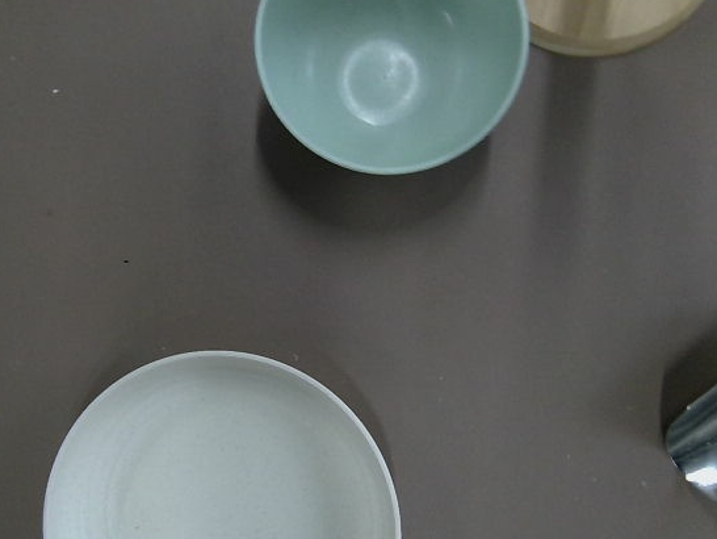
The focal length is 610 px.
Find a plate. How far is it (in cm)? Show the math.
Pixel: (218, 484)
Endpoints: (49, 481), (391, 481)
Apparent size = 391 - 49 = 342 px
Actual size ≈ 19.0 cm
Depth = focal length × actual size / apparent size = 610 × 19.0 / 342 = 33.9 cm
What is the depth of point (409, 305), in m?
0.353
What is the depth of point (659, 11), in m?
0.336
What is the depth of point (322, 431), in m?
0.347
